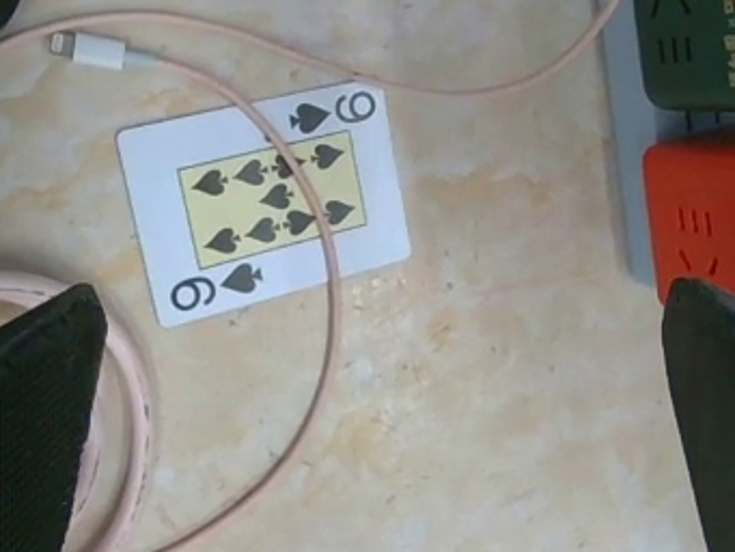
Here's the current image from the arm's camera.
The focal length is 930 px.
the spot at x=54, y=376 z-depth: 0.128 metres.
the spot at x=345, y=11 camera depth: 0.298 metres.
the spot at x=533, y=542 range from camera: 0.365 metres.
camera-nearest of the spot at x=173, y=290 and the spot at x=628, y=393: The spot at x=173, y=290.
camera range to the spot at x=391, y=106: 0.310 metres.
